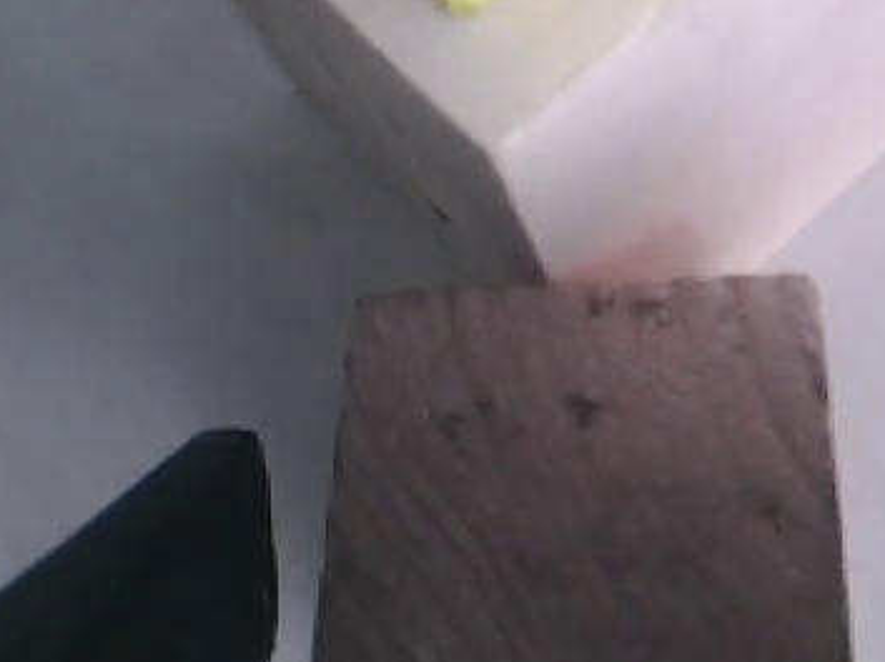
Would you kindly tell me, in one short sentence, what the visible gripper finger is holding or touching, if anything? The visible dark finger does not appear to be holding or touching anything.
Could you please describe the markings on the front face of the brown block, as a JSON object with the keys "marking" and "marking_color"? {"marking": "scattered small spots and faint streaks", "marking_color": "dark"}
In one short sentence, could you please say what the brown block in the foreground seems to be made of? It seems to be made of wood.
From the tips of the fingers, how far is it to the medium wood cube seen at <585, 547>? 0.2 in.
